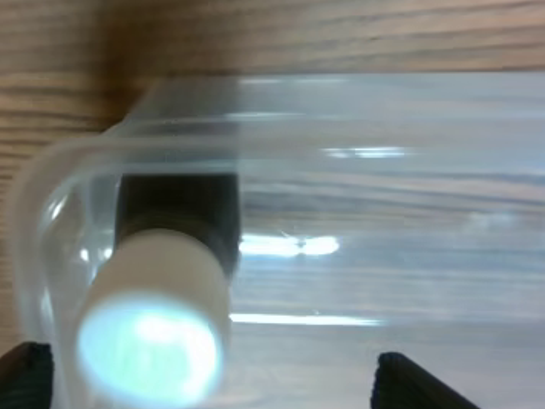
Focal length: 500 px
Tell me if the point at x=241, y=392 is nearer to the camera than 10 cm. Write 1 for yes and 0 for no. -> 0
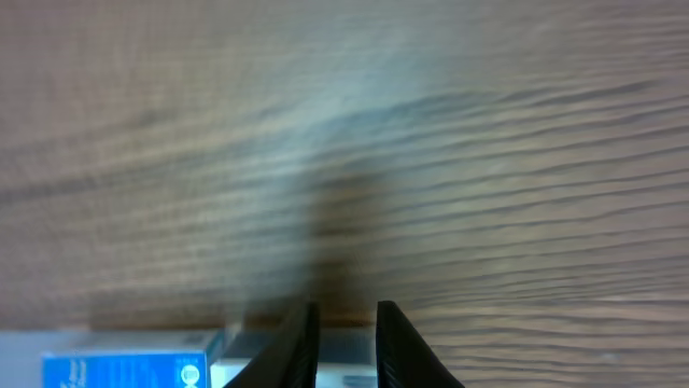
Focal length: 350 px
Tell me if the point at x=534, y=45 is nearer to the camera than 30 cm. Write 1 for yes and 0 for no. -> 1
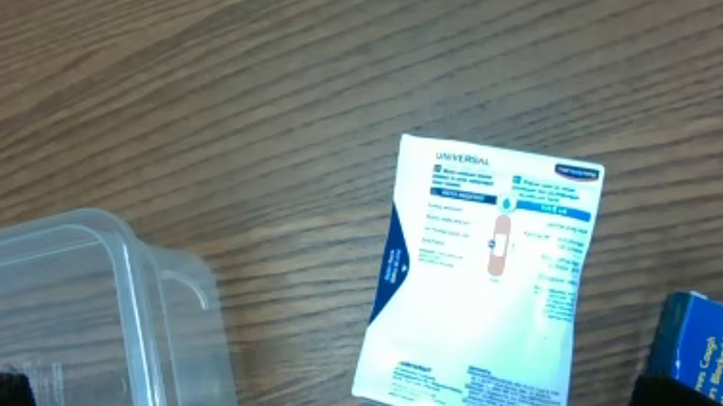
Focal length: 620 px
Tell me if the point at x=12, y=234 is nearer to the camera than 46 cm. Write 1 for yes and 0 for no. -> 1
